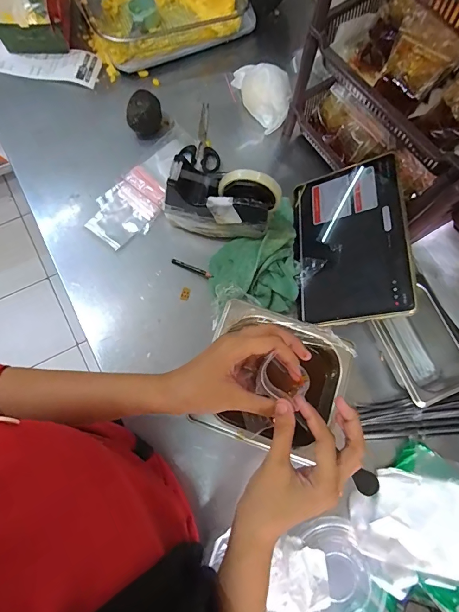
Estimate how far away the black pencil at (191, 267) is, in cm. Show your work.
Opposite edges: (171, 259), (211, 277)
Real span across the view ≈ 6.8 cm
Span in the image = √((211 − 171)² + (277 − 259)²) = 44 px
Focal length ≈ 370 px
Distance from the camera = focal length × real span / span in the image = 370 × 6.8 / 44 = 57.2 cm
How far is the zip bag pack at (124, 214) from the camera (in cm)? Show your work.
Opposite edges: (95, 235), (159, 182)
Real span across the view ≈ 13.6 cm
Span in the image = √((159 − 95)² + (235 − 182)²) = 83 px
Distance from the camera = focal length × real span / span in the image = 370 × 13.6 / 83 = 60.6 cm
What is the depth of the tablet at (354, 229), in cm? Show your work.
Opposite edges: (354, 165), (354, 322)
Real span across the view ≈ 23.8 cm
Span in the image = 322 − 165 = 157 px
Distance from the camera = focal length × real span / span in the image = 370 × 23.8 / 157 = 56.1 cm
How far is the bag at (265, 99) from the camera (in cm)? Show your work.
Opposite edges: (242, 67), (279, 128)
Real span across the view ≈ 13.0 cm
Span in the image = √((279 − 242)² + (128 − 67)²) = 71 px
Distance from the camera = focal length × real span / span in the image = 370 × 13.0 / 71 = 67.7 cm
